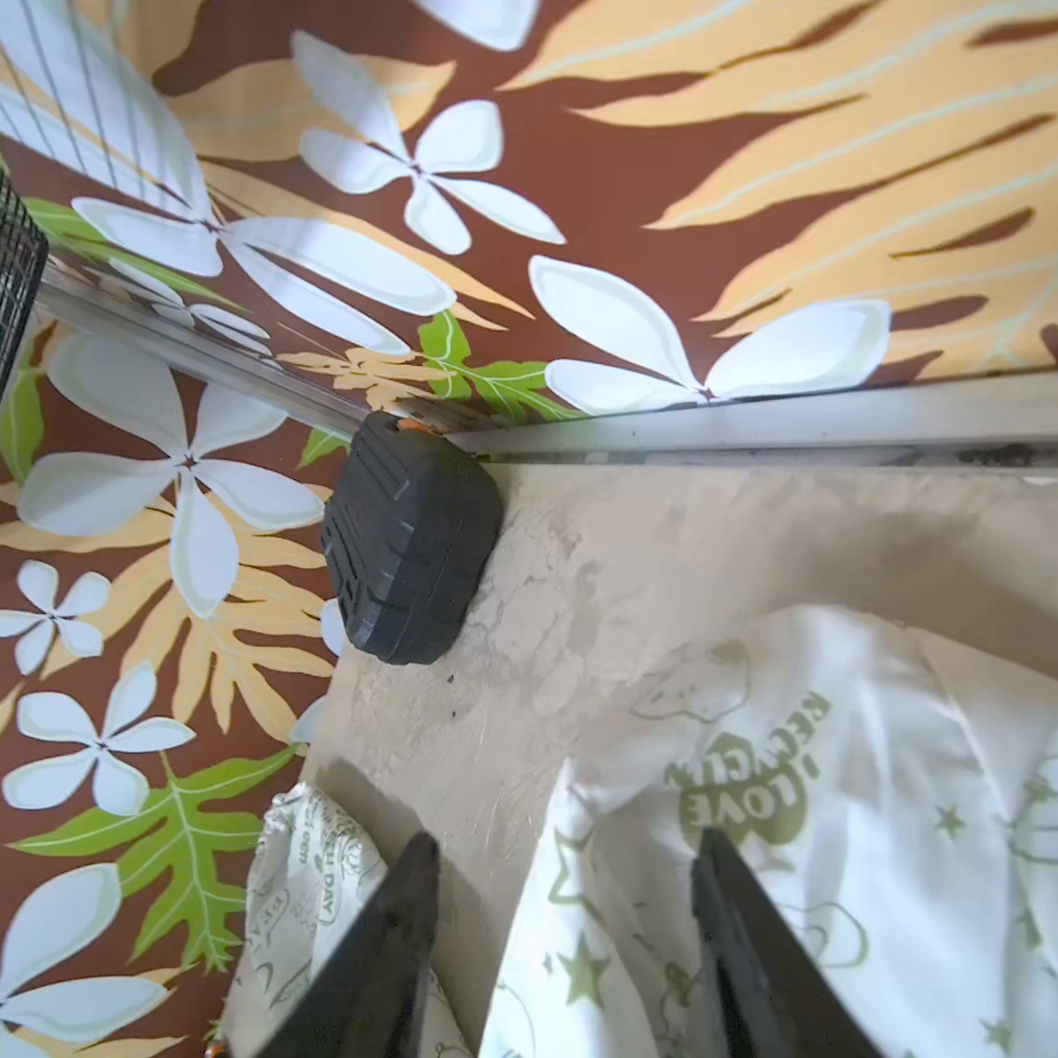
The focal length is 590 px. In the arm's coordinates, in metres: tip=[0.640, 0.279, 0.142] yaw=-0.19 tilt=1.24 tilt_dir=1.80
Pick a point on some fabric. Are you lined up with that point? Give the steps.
Fabric: at (1036, 879)
Spot straight below the gripper: (845, 894)
Gap right in the picture ≈ 0.034 m
Gap up in the picture ≈ 0.002 m
Picture right, in the arm's axes = (cos(yaw), sin(yaw)) = (cos(-0.19), sin(-0.19)) = (0.982, -0.189)
Picture up, in the arm's axes = (-sin(yaw), cos(yaw)) = (0.189, 0.982)
Move = gap right · picture right + gap up · picture up = 0.034 · (0.982, -0.189) + 0.002 · (0.189, 0.982) = (0.034, -0.004) m
Target = tip + move = (0.640, 0.279) + (0.034, -0.004) = (0.674, 0.275) m
Length of the move = √(0.034² + (-0.004)²) = 0.034 m
Lined up (within 0.02 m)? 0.034 ≥ 0.02, so no
